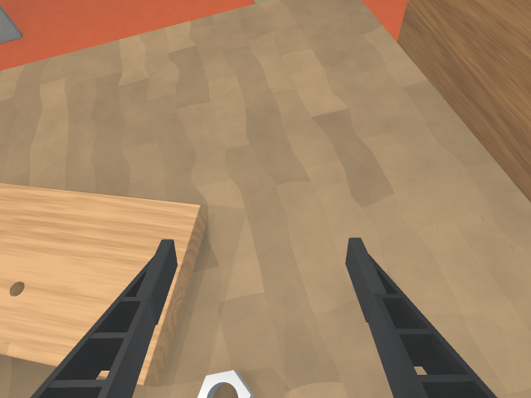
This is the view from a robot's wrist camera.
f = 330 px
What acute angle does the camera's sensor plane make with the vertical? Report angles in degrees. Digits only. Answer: 58
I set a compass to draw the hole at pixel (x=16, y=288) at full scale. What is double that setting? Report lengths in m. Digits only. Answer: 0.012
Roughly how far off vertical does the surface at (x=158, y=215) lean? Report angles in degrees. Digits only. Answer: 90
